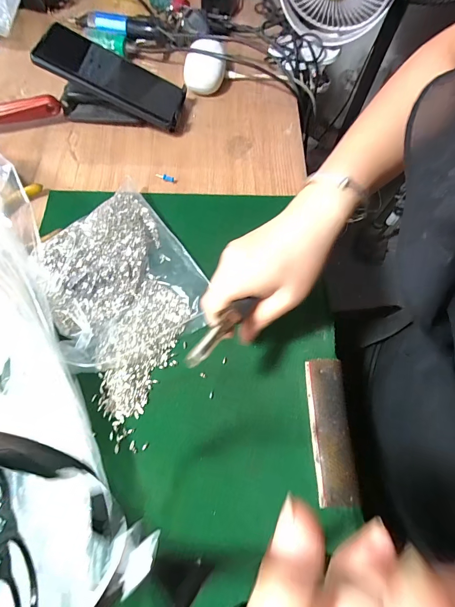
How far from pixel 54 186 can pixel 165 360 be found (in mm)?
262

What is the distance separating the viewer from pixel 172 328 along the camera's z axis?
1.014ft

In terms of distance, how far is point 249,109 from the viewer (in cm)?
44.2

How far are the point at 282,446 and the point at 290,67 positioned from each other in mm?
517

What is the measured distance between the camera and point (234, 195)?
37.9 cm

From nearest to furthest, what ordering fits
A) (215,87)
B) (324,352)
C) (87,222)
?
(324,352) → (87,222) → (215,87)

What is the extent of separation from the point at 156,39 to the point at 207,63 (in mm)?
108

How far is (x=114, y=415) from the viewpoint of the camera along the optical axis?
10.96 inches

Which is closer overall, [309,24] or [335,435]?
[335,435]

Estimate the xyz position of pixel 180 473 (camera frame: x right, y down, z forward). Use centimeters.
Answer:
(-3.9, 14.1, 26.3)

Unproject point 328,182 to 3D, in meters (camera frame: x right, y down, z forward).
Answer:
(0.073, -0.087, 0.229)

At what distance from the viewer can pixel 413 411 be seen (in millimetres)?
325

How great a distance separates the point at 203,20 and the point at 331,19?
0.621 ft

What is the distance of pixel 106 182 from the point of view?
1.274ft

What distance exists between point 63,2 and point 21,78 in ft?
0.662

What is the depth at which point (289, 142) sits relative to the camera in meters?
0.412

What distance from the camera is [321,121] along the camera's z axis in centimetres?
129.8

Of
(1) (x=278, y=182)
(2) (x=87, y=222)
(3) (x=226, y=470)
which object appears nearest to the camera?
(3) (x=226, y=470)

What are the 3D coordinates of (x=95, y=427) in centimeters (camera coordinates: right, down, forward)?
(-11.4, 10.7, 27.4)

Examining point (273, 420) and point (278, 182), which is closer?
point (273, 420)

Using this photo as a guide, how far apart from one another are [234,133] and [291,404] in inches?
13.59

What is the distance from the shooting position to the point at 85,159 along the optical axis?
0.398m

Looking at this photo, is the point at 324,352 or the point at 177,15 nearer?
the point at 324,352
